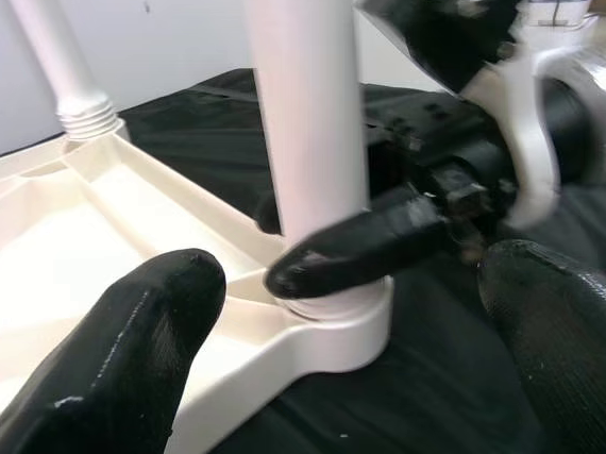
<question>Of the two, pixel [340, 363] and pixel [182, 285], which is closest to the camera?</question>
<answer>pixel [182, 285]</answer>
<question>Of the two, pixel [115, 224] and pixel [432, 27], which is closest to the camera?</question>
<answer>pixel [432, 27]</answer>
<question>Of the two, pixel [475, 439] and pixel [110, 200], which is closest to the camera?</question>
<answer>pixel [475, 439]</answer>
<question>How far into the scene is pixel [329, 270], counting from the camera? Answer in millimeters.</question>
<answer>145</answer>
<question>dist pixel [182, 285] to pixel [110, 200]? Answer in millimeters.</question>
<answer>260</answer>
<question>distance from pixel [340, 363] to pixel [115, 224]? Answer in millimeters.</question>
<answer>182</answer>
